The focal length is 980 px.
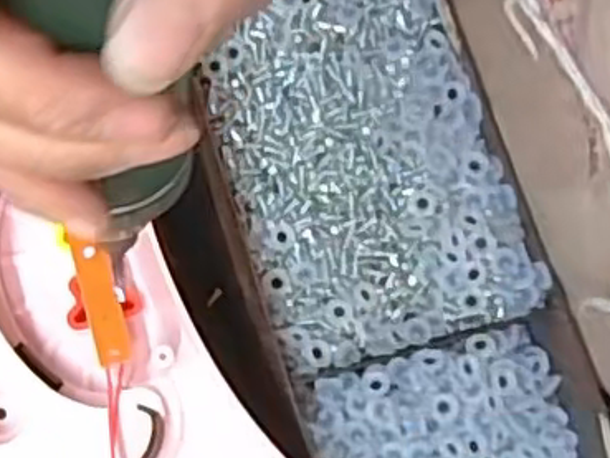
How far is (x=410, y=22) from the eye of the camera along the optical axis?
0.377 m

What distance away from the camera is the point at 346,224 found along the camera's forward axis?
0.356 metres

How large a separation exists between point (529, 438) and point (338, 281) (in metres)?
0.085

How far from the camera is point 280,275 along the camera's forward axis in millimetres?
345

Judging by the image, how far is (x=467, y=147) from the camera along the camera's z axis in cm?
36.5

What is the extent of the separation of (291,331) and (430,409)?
0.053 m

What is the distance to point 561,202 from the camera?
1.092 ft

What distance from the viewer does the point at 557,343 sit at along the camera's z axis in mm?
358

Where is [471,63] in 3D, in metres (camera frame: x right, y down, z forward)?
(0.058, -0.060, 0.371)

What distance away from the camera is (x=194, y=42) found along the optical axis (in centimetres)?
15.9

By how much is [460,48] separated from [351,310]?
0.105m

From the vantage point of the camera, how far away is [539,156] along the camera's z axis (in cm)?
34.2

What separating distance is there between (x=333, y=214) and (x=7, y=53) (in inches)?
7.91

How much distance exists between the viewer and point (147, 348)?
34.2 cm

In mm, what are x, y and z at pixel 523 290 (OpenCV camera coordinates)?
(73, 21, 355)

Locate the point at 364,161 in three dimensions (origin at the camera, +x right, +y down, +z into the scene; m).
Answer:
(0.020, -0.024, 0.363)
